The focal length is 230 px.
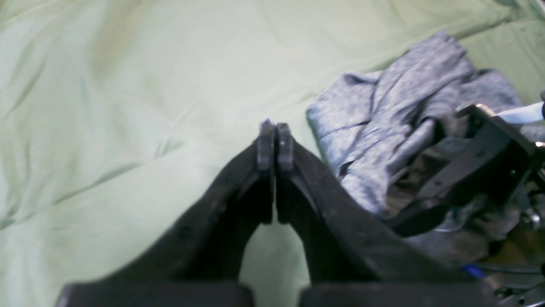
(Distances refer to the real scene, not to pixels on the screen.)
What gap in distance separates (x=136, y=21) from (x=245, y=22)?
0.130 meters

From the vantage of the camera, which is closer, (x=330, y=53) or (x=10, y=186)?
(x=10, y=186)

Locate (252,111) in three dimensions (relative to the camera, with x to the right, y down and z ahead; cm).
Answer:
(-2.7, -4.9, 25.3)

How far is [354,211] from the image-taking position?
6.7cm

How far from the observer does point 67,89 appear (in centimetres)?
23.0

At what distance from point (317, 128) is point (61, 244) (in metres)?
0.253

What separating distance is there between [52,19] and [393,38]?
408mm

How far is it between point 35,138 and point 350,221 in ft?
0.947

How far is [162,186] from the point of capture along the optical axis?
0.218 m

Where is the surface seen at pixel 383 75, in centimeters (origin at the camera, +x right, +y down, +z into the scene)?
(12.4, -9.4, 26.9)

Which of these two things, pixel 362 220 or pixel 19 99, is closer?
pixel 362 220

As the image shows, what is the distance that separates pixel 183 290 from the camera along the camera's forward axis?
4.1 centimetres

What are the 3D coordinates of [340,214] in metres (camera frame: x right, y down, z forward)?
(0.018, 0.017, 0.066)

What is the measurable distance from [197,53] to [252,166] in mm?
235

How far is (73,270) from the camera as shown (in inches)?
7.46

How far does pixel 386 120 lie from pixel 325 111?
63 mm

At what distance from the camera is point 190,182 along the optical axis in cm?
22.2

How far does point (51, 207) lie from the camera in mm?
198

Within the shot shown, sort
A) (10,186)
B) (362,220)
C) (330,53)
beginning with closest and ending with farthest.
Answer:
(362,220), (10,186), (330,53)

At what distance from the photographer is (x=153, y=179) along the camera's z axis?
21.9cm

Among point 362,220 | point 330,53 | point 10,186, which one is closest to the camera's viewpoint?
point 362,220

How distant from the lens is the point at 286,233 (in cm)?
21.9
